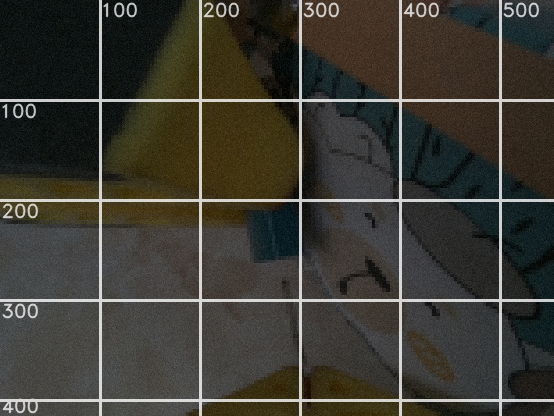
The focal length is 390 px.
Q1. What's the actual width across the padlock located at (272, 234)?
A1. 1.3cm

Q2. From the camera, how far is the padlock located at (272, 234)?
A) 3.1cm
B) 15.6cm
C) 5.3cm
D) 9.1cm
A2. D

